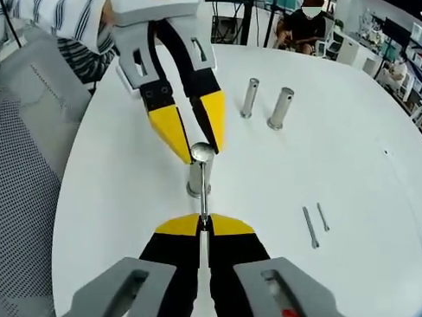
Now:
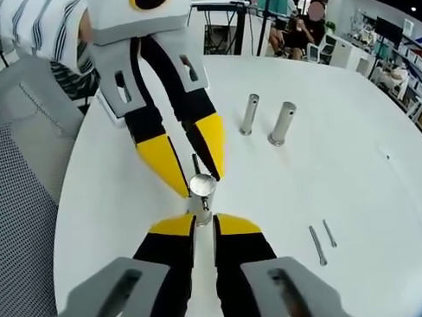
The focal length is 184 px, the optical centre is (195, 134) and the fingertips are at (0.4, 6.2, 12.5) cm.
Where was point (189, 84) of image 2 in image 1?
[198, 63]
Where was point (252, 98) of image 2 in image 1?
[252, 82]
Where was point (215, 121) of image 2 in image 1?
[218, 98]
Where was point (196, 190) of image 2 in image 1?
[196, 156]
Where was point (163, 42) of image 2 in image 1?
[177, 26]
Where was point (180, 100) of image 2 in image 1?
[189, 77]
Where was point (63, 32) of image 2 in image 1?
[86, 14]
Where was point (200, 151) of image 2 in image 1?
[202, 123]
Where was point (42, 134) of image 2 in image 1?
[50, 114]
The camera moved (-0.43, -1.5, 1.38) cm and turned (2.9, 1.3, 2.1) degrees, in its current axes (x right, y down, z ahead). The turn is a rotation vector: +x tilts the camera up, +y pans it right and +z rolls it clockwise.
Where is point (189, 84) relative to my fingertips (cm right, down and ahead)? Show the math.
In image 1: (198, 63)
Lens distortion: too large to triangulate
Depth by eye ≈ 13.3 cm
Right of the camera = (x − centre x) × depth / focal length = (189 − 195) × 13.3 / 184 = -0.4 cm
Down from the camera = (y − centre y) × depth / focal length = (84 − 134) × 13.3 / 184 = -3.6 cm
From the fingertips = (right, down, depth) − fingertips = (-0.4, -3.6, 13.3) − (0.4, 6.2, 12.5) = (-0.8, -9.8, 0.8) cm
Between the fingers? no
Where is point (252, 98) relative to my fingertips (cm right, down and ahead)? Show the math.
In image 1: (252, 82)
Lens distortion: small
With the camera's turn undone = (252, 82) rotated by (-2.9, -1.3, -2.1) degrees = (245, 90)
Shift in y = 90 − 98 = -8 px, too small to triangulate
Depth by eye ≈ 22.5 cm
Right of the camera ≈ 7.3 cm
Down from the camera ≈ -4.6 cm
From the fingertips = (right, down, depth) − fingertips = (7.3, -4.6, 22.5) − (0.4, 6.2, 12.5) = (6.9, -10.8, 10.0) cm
Between the fingers? no
